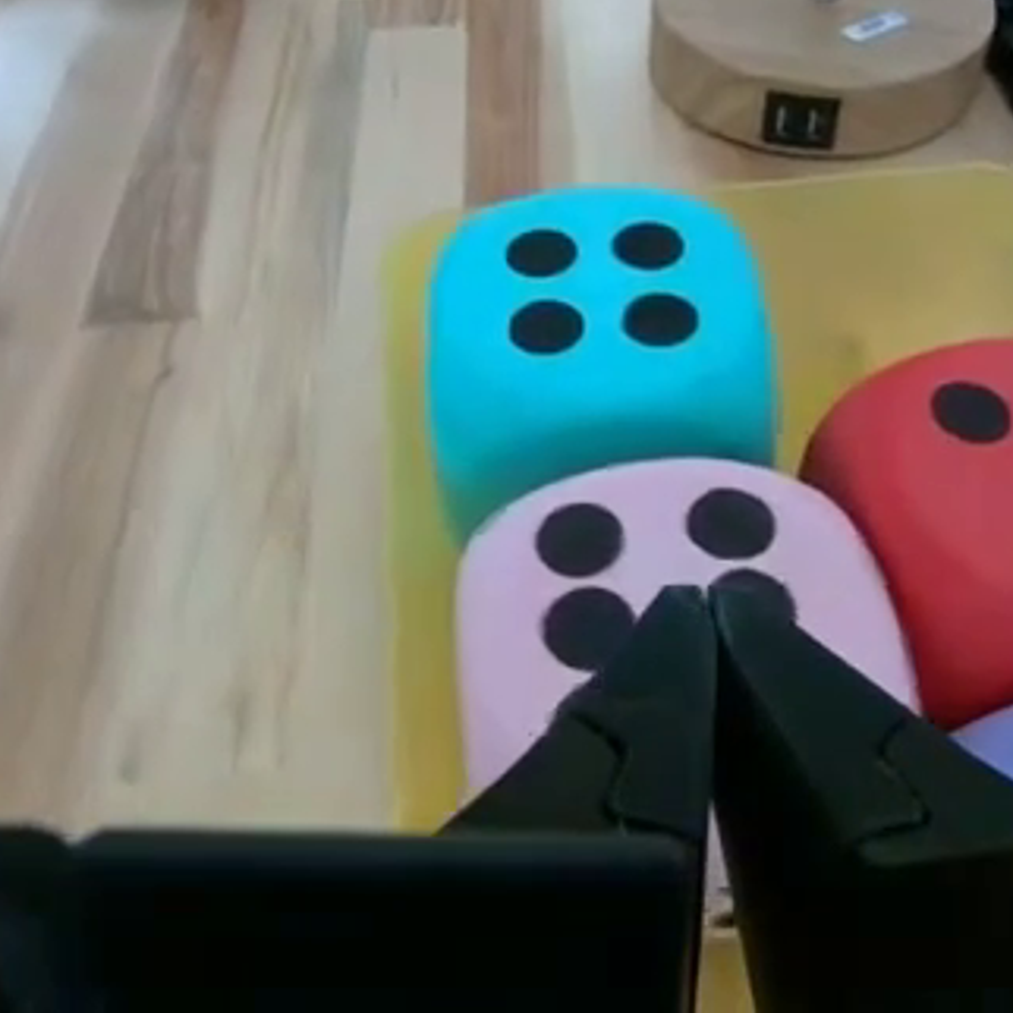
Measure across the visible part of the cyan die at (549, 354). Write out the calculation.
True size ~ 7.8 cm
Endpoints: (430, 384), (763, 302)
Size in the image = sqrt((763 - 430)**2 + (384 - 302)**2) = 343 px
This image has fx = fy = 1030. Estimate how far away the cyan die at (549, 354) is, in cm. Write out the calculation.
Depth = focal length * true size / size in the image = 1030 * 7.8 / 343 = 23.4 cm
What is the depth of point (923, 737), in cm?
7.0
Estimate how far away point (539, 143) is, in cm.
41.0
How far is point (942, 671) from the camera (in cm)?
20.3
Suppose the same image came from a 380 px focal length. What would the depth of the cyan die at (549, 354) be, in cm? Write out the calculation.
Depth = focal length * true size / size in the image = 380 * 7.8 / 343 = 8.6 cm
